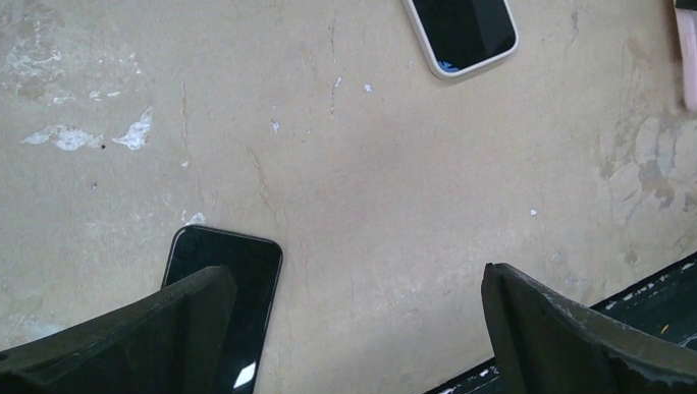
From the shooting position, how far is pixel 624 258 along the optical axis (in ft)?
1.184

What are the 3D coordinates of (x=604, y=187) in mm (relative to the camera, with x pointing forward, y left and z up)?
(355, -218, 8)

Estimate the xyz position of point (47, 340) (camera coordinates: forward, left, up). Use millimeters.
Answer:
(87, 57, -27)

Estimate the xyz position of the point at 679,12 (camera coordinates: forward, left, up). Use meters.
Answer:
(0.343, -0.276, 0.154)

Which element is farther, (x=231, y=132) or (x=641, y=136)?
(x=641, y=136)

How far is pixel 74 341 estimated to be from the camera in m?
0.085

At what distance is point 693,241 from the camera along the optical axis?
1.230ft

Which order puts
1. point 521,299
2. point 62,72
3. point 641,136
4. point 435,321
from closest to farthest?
point 521,299 → point 62,72 → point 435,321 → point 641,136

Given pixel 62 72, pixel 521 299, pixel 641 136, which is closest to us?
pixel 521 299

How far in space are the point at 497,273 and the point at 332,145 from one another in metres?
0.195

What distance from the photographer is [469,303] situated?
0.334 meters

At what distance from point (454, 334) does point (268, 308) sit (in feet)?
0.471

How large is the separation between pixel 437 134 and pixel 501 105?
0.059m

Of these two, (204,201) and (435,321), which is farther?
(435,321)

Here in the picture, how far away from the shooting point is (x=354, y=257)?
31.6 centimetres

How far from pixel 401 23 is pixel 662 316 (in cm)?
33.9

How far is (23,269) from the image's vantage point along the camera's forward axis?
27.8 centimetres

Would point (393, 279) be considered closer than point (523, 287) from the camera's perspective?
No

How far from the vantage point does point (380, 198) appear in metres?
0.319

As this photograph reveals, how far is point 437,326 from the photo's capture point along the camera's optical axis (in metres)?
0.330

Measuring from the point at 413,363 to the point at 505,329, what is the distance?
0.220 metres

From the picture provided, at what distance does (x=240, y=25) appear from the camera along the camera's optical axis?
298 mm

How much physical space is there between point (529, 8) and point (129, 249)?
34.1 cm
